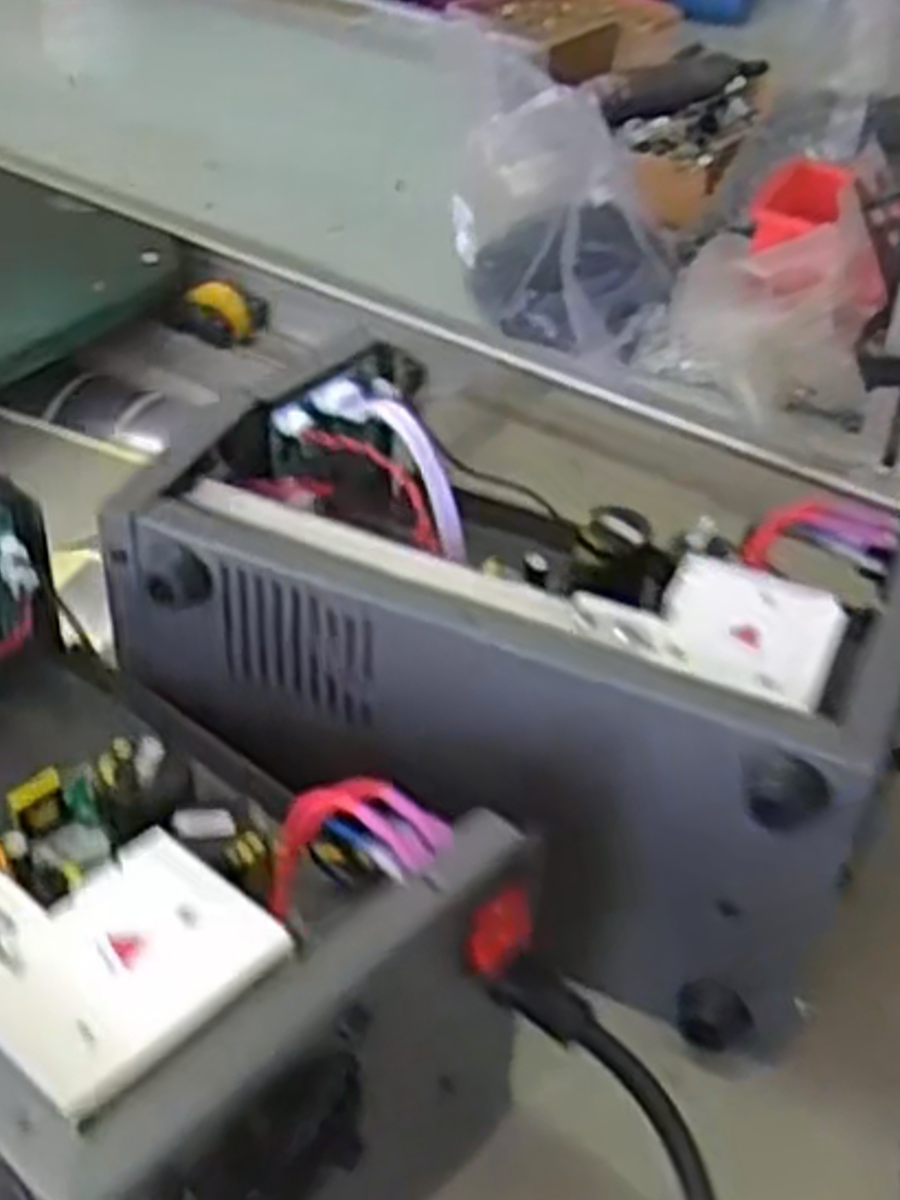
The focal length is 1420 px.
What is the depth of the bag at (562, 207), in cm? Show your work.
Edges: (505, 111), (621, 363)
Real size: about 16.8 cm
Apparent size = sqrt((621 - 505)^2 + (363 - 111)^2) = 277 px
Depth = focal length * real size / apparent size = 1420 * 16.8 / 277 = 86.1 cm
